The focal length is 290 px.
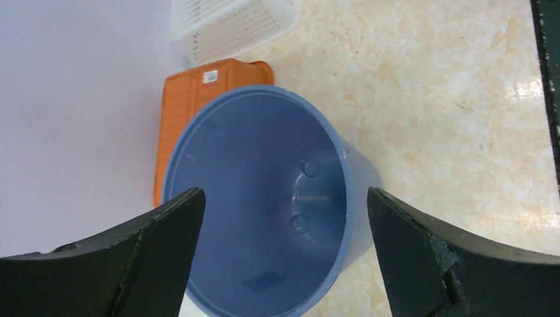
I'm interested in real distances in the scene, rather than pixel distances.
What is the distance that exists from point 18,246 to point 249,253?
0.389 m

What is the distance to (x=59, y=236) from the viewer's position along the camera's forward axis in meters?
0.509

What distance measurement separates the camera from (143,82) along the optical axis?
669mm

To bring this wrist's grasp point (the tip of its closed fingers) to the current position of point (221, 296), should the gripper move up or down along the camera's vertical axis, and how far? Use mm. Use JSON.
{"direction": "down", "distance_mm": 135}

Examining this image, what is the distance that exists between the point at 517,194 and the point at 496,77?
0.173 meters

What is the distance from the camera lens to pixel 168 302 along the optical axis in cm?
10.3

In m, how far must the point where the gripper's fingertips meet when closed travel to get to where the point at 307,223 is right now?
0.410

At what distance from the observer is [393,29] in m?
0.513

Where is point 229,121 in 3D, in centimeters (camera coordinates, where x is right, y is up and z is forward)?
(-7.0, 4.7, 36.3)

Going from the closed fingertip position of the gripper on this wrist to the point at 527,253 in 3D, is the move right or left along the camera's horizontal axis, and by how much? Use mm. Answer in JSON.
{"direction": "right", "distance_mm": 61}

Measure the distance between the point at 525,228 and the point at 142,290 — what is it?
1.564 feet

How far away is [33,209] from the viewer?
484 mm

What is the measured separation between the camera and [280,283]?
0.372 meters

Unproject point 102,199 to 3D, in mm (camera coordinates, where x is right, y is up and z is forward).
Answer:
(-371, -82, 574)

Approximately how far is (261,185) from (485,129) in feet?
1.174

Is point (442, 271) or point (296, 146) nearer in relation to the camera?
point (442, 271)

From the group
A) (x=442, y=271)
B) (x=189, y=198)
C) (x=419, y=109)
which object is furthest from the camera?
(x=419, y=109)

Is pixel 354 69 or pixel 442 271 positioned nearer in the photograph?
pixel 442 271

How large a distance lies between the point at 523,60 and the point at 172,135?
2.114 ft

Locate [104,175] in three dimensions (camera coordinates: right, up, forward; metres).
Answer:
(-0.371, -0.034, 0.581)

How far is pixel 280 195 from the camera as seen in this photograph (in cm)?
54.1

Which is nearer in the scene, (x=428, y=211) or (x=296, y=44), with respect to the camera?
(x=428, y=211)

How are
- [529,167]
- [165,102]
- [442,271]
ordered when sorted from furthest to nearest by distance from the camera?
[165,102] > [529,167] > [442,271]

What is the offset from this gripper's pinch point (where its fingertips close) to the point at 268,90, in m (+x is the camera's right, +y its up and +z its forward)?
(-0.017, 0.088, 0.142)

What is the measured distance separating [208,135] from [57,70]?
388 mm

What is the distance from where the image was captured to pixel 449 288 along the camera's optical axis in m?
0.075

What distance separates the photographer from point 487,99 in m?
0.424
